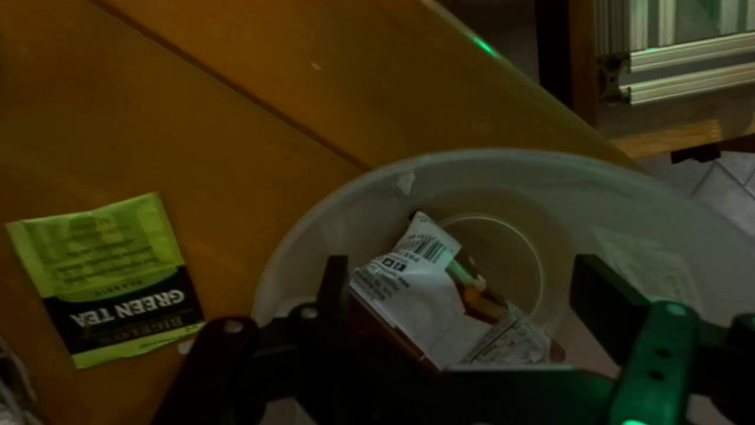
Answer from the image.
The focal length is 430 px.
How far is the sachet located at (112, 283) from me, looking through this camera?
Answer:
The camera is 20.8 cm from the sachet located at (112, 283).
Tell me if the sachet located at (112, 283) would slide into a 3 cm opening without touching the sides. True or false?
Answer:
false
